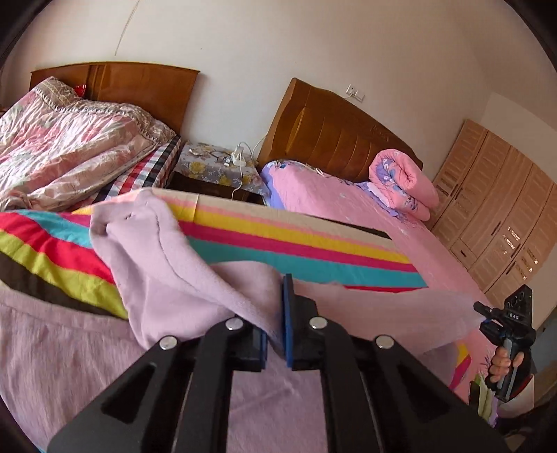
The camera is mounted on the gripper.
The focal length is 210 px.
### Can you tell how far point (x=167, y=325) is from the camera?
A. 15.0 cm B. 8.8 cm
B.

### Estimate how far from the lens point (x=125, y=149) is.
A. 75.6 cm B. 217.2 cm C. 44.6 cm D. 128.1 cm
A.

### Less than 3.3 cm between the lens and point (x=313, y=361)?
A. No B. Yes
A.

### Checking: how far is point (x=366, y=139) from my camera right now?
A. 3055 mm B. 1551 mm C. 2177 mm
B.

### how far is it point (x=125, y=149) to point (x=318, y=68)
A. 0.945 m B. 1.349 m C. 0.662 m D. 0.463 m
B.

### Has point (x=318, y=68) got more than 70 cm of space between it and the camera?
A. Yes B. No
A.

